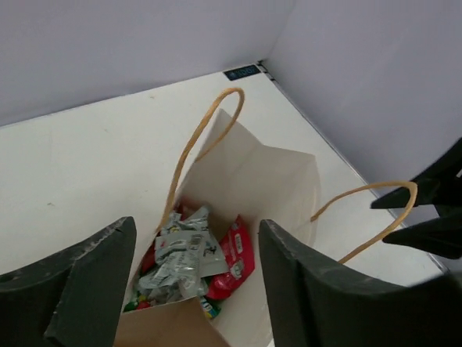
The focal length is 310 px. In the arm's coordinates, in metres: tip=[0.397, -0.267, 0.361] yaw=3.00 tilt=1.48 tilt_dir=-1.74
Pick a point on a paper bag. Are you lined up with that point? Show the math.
Paper bag: pixel (255, 180)
Spot straight below the gripper: (133, 334)
Offset right in the image ≈ 0.100 m
Offset up in the image ≈ 0.135 m
Image right, in the arm's axes = (cos(yaw), sin(yaw)) = (cos(3.00), sin(3.00)) = (-0.990, 0.141)
Image up, in the arm's axes = (-sin(yaw), cos(yaw)) = (-0.141, -0.990)
Move = offset right × image right + offset up × image up = 0.100 × (-0.990, 0.141) + 0.135 × (-0.141, -0.990) = (-0.118, -0.120) m
Target = tip + move = (0.397, -0.267) + (-0.118, -0.120) = (0.279, -0.387) m
Distance to move = √((-0.118)² + (-0.120)²) = 0.168 m
Lined up (within 0.02 m)? 0.168 ≥ 0.02, so no
